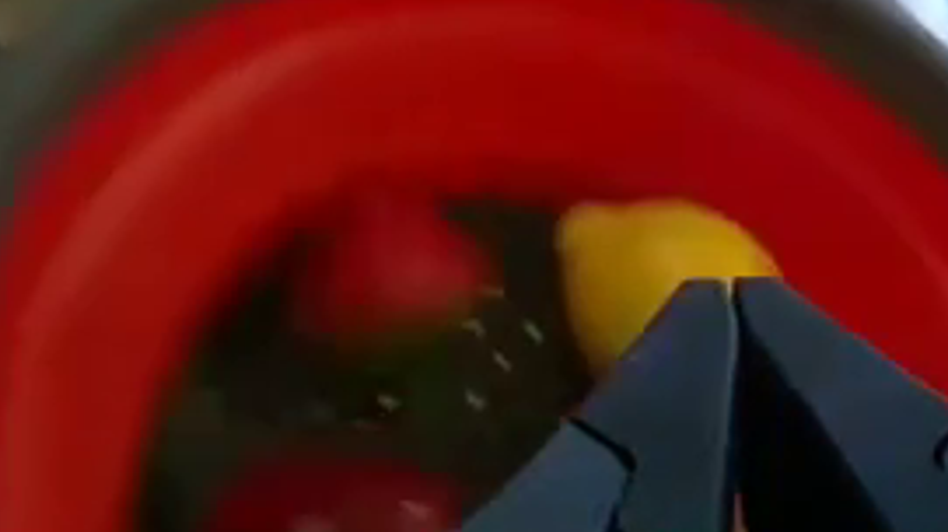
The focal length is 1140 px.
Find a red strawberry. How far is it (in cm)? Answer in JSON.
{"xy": [393, 274], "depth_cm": 19.2}
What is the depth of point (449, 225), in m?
0.208
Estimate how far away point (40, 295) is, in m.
0.150
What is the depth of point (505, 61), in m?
0.217
